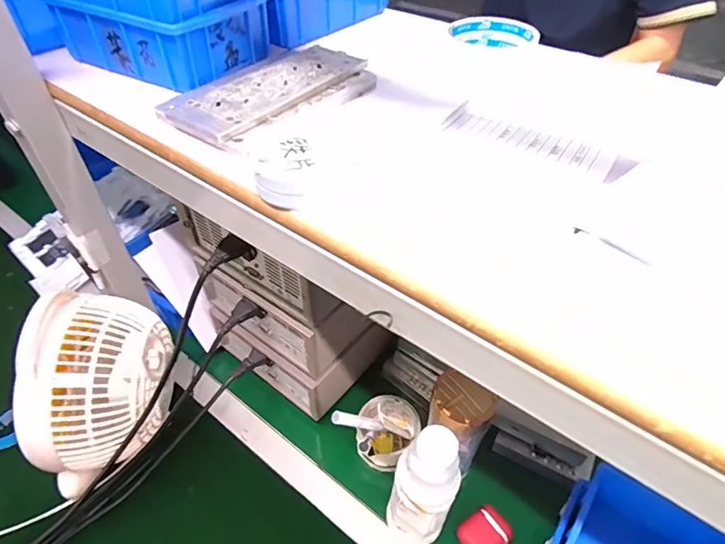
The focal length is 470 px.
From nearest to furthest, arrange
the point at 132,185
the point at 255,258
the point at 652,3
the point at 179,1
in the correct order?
1. the point at 179,1
2. the point at 255,258
3. the point at 652,3
4. the point at 132,185

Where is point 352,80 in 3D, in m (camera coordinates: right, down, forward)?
(-0.010, -0.184, 0.451)

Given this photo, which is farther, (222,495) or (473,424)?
(222,495)

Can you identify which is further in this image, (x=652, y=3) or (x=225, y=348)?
(x=652, y=3)

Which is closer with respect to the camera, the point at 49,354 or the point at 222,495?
the point at 49,354

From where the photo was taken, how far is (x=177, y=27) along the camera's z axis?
40.4 cm

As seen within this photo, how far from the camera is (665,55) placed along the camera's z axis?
2.820ft

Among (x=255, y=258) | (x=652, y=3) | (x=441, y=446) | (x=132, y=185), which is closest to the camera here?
(x=441, y=446)

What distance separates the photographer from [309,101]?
0.42m

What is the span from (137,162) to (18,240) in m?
0.58

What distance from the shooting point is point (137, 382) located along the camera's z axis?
1.758ft

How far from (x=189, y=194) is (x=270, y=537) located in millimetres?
462

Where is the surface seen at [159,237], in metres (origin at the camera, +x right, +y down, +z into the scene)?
(-0.325, -0.055, 0.747)

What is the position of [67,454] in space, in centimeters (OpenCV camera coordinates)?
(-33.2, 20.5, 51.9)

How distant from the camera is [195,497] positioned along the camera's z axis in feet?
1.98

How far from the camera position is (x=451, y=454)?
0.46 meters

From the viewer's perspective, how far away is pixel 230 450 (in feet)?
2.05

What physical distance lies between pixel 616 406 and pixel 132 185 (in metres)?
1.02

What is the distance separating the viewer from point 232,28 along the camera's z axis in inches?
17.87

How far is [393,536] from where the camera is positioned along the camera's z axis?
57.4 cm

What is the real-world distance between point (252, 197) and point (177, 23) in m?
0.19

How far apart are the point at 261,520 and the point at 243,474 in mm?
64

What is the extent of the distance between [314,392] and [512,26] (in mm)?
474
